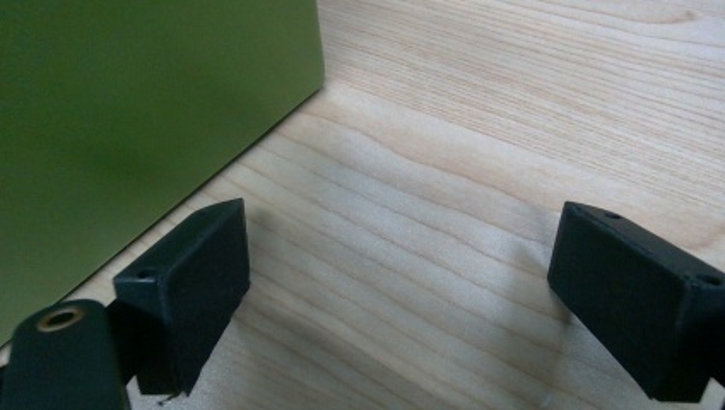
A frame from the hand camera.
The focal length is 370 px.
### The surface at column 476, row 89 nearer to the lens than the surface at column 176, row 115? (Y/N)
N.

### The surface at column 294, row 351 nearer to the lens than the surface at column 353, row 156? (Y/N)
Y.

### The surface at column 657, row 181 nearer to the lens than the surface at column 595, row 374? (Y/N)
N.

### Is the surface at column 176, row 156 nearer than 20 centimetres to the camera or not? (Y/N)
Y.

